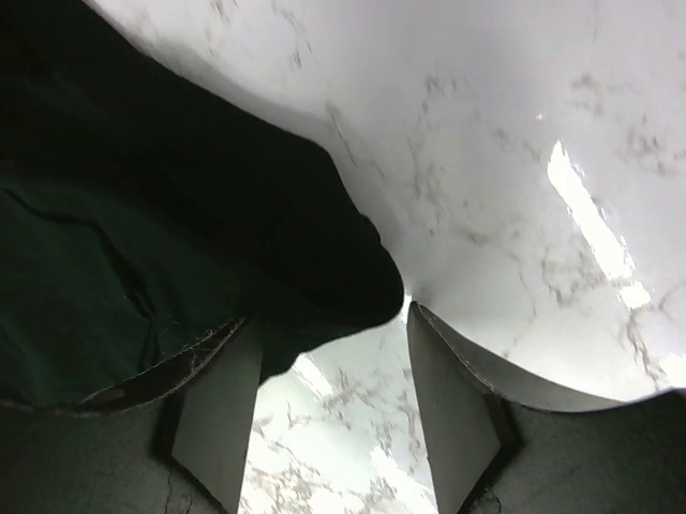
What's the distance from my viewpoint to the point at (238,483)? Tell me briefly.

From where the picture was taken, the point at (238,483) is about 111 millimeters away.

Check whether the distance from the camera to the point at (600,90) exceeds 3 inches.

yes

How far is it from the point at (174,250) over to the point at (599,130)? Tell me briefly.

The distance of the point at (174,250) from the point at (599,130) is about 143 millimeters.

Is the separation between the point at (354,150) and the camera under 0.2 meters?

yes

